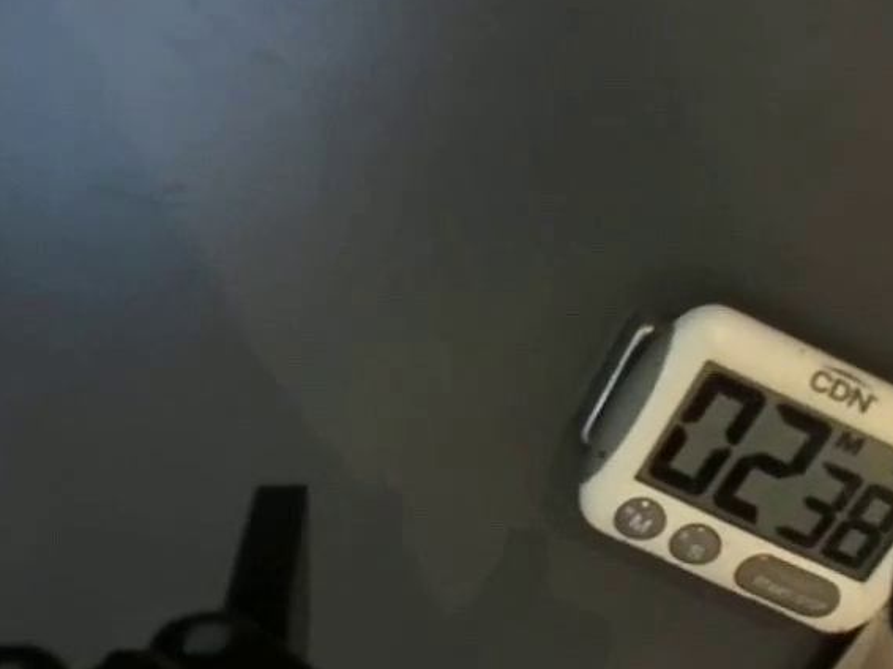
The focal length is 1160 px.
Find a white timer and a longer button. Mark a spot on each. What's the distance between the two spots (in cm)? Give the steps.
White timer: at (777, 467), depth ≈ 27.0 cm
Longer button: at (788, 586), depth ≈ 27.9 cm
Gap in the image plane ≈ 2.9 cm
Depth gap = 27.9 - 27.0 = 0.9 cm
Straight-line distance = √(gap in the image plane² + depth gap²) = √(2.9² + 0.9²) = 3.0 cm
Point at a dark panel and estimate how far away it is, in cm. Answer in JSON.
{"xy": [78, 234], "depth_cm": 29.3}
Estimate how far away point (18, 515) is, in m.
0.322
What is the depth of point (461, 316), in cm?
29.1
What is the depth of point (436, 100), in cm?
27.4
